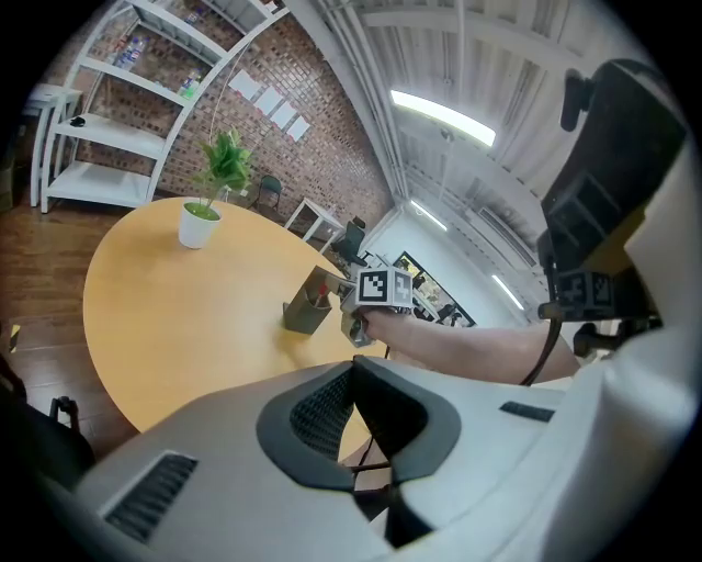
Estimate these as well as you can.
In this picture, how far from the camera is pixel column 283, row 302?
43.9 cm
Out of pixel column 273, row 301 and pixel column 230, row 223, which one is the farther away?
pixel column 230, row 223
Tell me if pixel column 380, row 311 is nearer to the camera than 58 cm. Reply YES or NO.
YES
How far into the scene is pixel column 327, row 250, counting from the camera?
360.4 cm
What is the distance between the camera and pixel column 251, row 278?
42.2 cm
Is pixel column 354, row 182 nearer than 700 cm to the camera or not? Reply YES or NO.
YES
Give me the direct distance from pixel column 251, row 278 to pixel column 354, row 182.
341.7 cm
